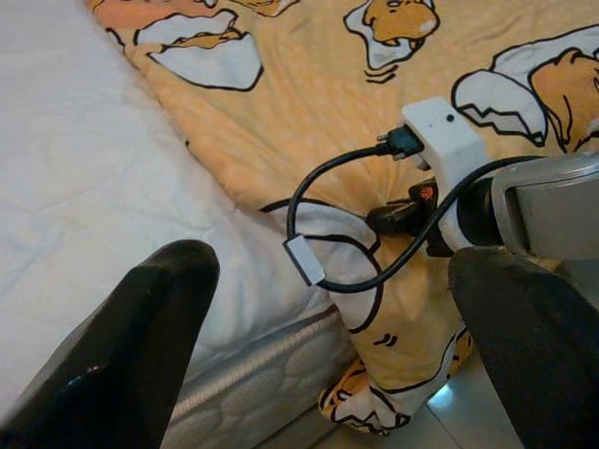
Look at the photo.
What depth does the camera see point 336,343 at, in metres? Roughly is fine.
Around 0.39 metres.
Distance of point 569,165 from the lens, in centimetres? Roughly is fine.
It's 19 centimetres away.
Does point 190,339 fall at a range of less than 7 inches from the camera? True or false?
True
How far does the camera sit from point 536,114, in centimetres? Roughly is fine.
I'd estimate 42 centimetres.
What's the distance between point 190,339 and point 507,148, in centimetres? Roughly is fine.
40 centimetres or so.
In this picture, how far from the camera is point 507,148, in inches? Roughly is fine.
Somewhere near 15 inches.
